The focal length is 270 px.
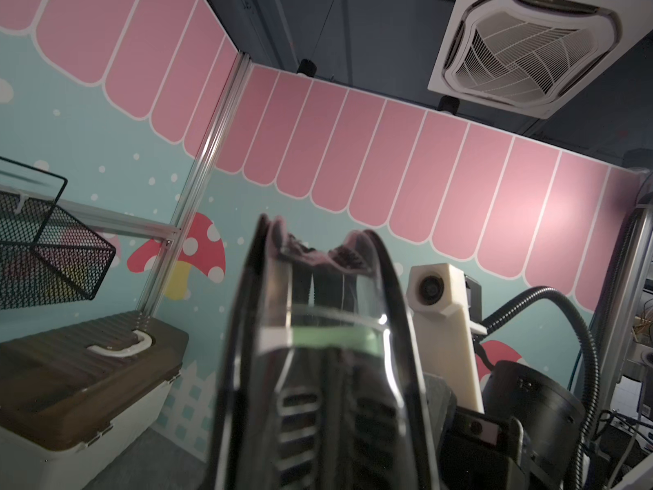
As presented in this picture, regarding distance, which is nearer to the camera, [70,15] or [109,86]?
[70,15]

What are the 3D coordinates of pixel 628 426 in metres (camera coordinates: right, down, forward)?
(0.565, 0.318, 0.540)

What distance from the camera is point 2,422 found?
384mm

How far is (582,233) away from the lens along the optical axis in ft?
2.041

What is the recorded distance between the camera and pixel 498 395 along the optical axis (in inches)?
8.05

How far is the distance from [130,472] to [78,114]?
641mm

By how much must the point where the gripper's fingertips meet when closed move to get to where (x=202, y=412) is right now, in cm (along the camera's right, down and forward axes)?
(-31.5, 35.1, 60.1)

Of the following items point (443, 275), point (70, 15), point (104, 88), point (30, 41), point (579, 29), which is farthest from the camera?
point (579, 29)

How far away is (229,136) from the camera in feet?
2.511

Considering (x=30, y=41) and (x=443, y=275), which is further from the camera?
(x=30, y=41)

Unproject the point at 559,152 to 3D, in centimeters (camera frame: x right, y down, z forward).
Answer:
(53.4, -20.0, 64.3)

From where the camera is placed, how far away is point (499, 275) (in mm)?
634

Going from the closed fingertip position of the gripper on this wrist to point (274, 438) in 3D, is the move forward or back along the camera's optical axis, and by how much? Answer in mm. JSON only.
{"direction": "back", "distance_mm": 41}

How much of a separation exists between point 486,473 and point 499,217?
2.073 ft

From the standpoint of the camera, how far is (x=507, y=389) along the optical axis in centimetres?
20.3

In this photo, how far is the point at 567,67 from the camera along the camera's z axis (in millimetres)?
1717

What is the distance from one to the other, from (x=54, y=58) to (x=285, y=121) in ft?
1.518

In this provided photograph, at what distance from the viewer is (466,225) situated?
2.139 ft

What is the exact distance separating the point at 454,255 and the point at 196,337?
0.678m

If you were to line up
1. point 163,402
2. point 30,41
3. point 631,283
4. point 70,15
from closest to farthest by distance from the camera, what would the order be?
point 30,41 → point 70,15 → point 631,283 → point 163,402

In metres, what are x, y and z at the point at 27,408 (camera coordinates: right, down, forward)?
(-0.437, 0.223, 0.391)

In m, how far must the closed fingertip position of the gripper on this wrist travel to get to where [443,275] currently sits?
0.121

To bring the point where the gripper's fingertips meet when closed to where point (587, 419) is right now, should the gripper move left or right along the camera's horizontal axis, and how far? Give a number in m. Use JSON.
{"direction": "right", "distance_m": 0.168}

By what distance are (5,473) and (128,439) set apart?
210 mm

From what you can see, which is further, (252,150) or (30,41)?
(252,150)

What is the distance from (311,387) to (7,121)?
58.7 cm

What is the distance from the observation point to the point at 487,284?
0.635 meters
